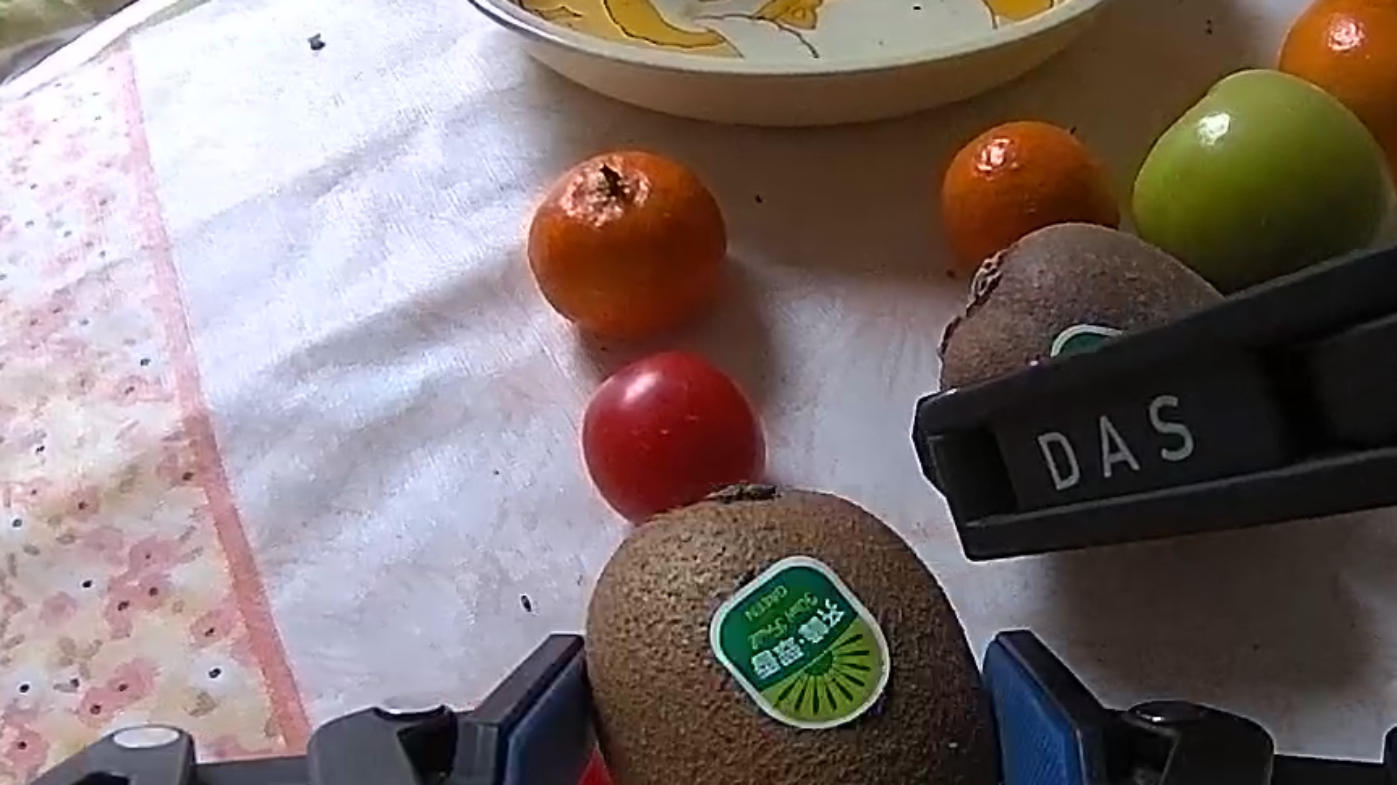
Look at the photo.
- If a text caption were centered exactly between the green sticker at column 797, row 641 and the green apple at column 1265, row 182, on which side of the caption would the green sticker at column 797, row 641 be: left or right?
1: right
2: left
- 2
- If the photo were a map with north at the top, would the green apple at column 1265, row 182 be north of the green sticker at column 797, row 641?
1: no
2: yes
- 2
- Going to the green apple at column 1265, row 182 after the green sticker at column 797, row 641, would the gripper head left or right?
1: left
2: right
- 2
